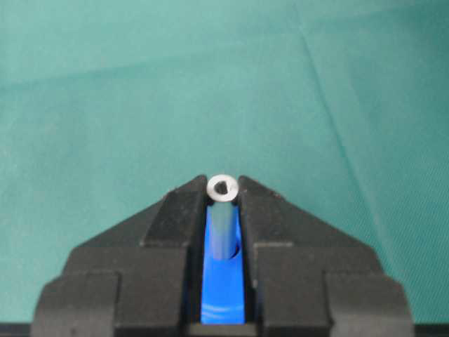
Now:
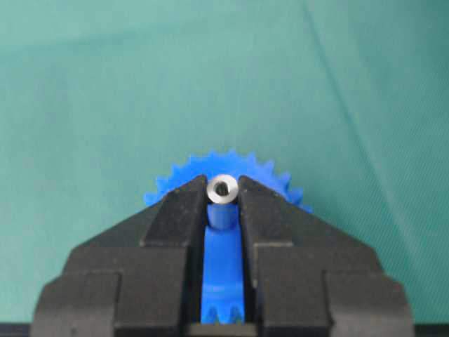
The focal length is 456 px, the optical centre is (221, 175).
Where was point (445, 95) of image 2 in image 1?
[431, 130]
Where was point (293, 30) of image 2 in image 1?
[293, 64]
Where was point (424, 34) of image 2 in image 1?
[414, 72]
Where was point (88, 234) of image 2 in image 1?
hidden
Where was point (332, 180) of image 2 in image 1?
[326, 206]
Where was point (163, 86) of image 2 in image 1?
[172, 114]
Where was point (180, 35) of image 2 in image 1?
[188, 66]
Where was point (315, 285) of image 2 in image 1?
on the gripper
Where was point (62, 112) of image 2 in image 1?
[77, 136]
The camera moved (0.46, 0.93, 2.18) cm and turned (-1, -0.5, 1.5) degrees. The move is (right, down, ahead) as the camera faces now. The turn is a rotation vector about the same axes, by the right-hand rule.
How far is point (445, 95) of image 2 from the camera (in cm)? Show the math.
In image 1: (431, 130)
Lens distortion: small
With the camera's turn undone = (431, 130) rotated by (1, 0.5, -1.5) degrees = (435, 116)
Parallax in y = 116 - 95 = 21 px
Pixels from centre = 116 - 175 = -59 px
Depth = (focal length × move down - pixels from centre × move ahead) / parallax = (456 × 0.93 - (-59) × 2.18) / 21 = (424.08 - (-128.62)) / 21 = 552.7 / 21 = 26.3 cm
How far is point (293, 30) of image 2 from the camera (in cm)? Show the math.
In image 1: (293, 64)
Lens distortion: small
With the camera's turn undone = (293, 64) rotated by (1, 0.5, -1.5) degrees = (294, 53)
Parallax in y = 53 - 30 = 23 px
Pixels from centre = 53 - 175 = -122 px
Depth = (focal length × move down - pixels from centre × move ahead) / parallax = (456 × 0.93 - (-122) × 2.18) / 23 = (424.08 - (-265.96)) / 23 = 690.04 / 23 = 30.0 cm
